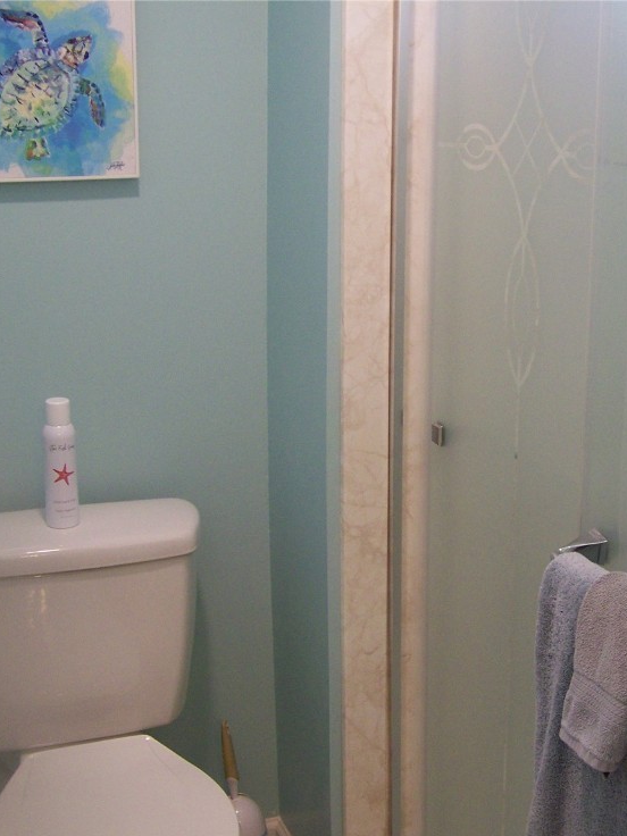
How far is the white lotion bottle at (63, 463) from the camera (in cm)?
188.5
